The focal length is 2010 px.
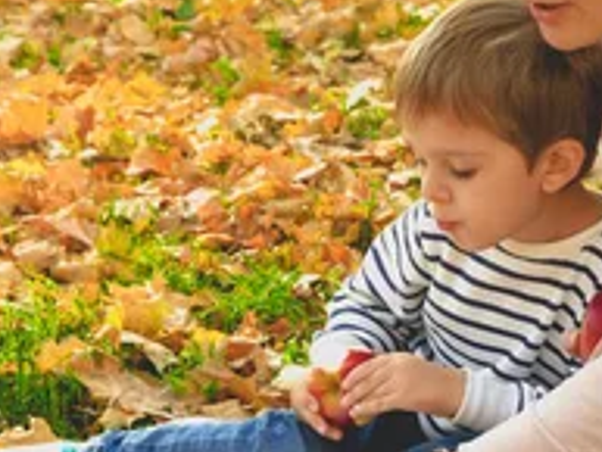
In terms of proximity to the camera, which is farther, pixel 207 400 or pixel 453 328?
pixel 207 400

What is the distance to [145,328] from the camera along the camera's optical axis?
4370 mm

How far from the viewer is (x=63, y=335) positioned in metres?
4.37

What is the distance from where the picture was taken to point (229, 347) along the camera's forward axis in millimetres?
4275

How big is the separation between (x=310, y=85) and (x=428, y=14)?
1245 mm

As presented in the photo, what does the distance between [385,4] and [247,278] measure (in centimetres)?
321

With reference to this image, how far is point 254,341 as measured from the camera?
14.1 feet

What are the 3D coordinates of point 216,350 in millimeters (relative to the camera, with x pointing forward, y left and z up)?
(4254, 174, -261)

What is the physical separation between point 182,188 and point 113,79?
4.44 feet

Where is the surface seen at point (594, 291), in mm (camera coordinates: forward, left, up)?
(3218, -472, -106)

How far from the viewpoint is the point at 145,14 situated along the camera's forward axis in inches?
307

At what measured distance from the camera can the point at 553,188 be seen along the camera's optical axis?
3216 millimetres

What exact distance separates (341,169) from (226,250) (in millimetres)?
555

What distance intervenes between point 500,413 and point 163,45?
4.14 m

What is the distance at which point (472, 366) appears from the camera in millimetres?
3351

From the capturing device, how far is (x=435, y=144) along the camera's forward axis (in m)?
3.19

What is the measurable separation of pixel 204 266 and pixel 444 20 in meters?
1.74

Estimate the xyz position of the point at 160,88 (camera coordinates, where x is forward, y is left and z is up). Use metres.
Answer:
(6.48, 0.44, 0.44)

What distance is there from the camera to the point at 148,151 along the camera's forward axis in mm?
5599

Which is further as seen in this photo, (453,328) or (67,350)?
(67,350)
